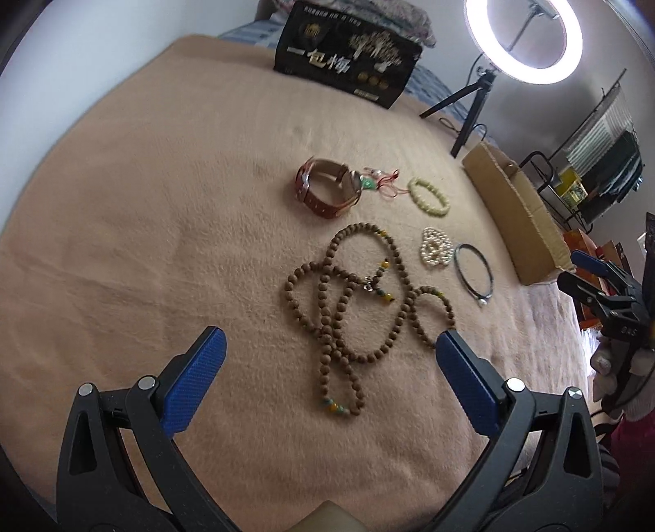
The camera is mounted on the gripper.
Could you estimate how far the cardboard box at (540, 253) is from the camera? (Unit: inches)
That's 9.9 inches.
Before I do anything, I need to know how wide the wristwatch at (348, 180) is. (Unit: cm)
Probably around 5.7 centimetres.
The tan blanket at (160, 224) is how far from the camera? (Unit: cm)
The tan blanket at (160, 224) sits about 15.4 centimetres away.
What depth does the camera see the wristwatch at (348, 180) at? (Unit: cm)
Roughly 22.3 centimetres from the viewpoint.
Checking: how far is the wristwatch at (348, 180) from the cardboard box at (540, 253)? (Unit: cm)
Around 27.5 centimetres.
